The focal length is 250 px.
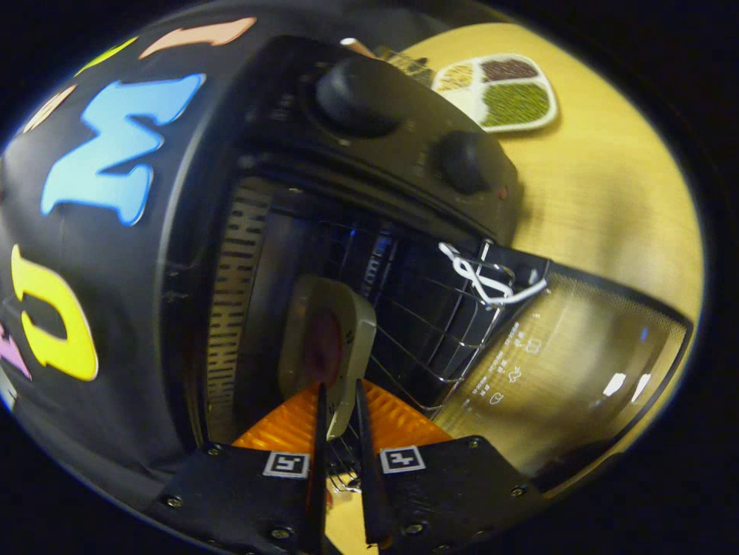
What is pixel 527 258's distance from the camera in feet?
0.39

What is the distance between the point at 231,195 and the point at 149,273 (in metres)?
0.04

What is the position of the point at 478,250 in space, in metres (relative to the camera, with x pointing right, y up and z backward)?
(0.071, 0.020, -0.148)

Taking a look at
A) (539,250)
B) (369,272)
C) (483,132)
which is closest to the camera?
(483,132)

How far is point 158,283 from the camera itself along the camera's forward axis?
57mm

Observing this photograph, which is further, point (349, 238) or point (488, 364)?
point (349, 238)

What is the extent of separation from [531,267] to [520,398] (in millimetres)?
103

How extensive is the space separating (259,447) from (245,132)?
12.4cm

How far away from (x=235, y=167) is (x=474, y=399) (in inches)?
8.46

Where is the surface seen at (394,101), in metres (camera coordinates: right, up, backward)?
(0.013, 0.076, -0.071)

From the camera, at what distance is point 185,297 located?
0.212ft

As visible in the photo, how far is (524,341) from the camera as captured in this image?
142 mm

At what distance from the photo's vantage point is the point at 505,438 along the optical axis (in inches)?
4.84

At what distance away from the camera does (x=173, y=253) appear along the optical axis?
2.29 inches

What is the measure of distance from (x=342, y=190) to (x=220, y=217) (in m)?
0.04

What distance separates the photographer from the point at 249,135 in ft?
0.19

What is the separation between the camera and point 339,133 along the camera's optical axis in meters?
0.07

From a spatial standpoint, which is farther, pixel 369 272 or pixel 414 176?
pixel 369 272

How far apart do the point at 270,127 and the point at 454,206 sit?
9.1 cm

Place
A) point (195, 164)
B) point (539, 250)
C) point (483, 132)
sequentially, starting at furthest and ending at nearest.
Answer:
point (539, 250), point (483, 132), point (195, 164)

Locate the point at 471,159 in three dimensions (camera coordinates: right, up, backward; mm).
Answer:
(49, 60, -94)

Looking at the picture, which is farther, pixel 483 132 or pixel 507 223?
pixel 507 223

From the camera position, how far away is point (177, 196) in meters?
0.05
